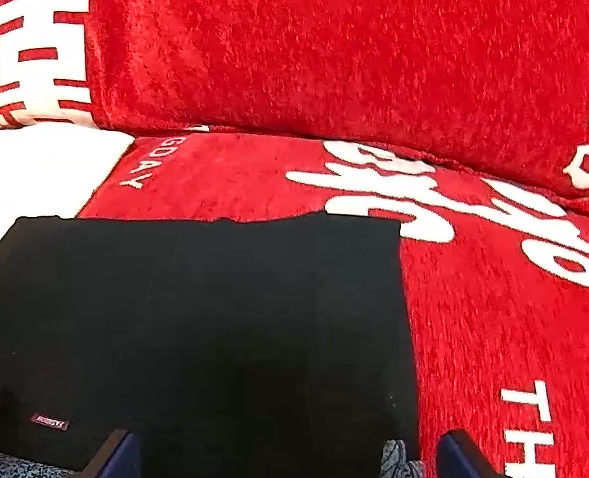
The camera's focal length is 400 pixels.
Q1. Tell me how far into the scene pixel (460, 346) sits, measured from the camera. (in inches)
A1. Close to 9.9 inches.

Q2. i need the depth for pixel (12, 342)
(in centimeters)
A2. I'd say 17.4 centimeters.

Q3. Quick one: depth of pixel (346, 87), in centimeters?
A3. 42.5 centimeters or so.

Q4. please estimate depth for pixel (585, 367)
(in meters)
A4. The depth is 0.244 meters.

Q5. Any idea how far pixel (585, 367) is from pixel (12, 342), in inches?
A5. It comes to 15.6 inches.

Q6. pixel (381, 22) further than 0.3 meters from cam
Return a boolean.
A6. True

